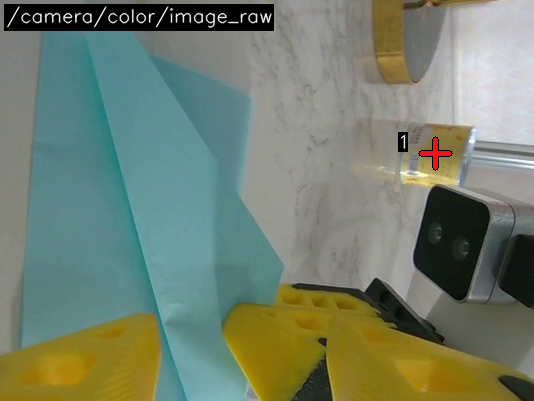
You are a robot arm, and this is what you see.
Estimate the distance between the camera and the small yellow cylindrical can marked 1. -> about 40.3 centimeters
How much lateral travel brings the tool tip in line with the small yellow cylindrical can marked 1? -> right: 20.3 centimeters
